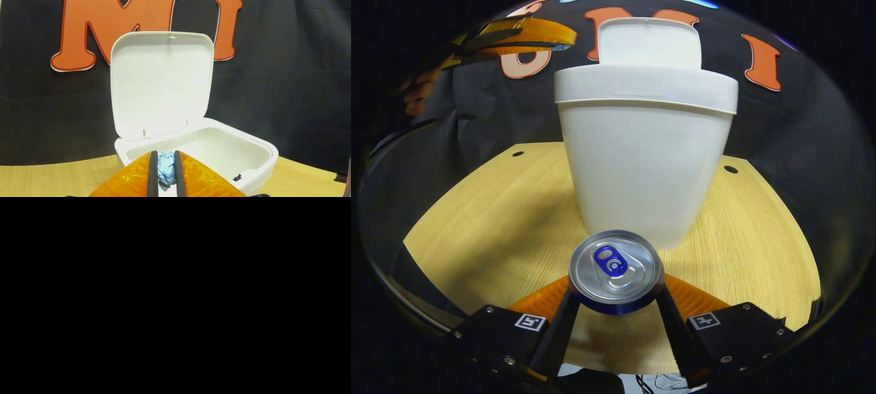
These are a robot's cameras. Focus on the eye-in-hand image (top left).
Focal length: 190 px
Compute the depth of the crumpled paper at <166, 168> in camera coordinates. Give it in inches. ~5.1 in
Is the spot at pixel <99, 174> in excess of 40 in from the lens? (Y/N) N
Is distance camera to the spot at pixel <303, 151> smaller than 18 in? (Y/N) N
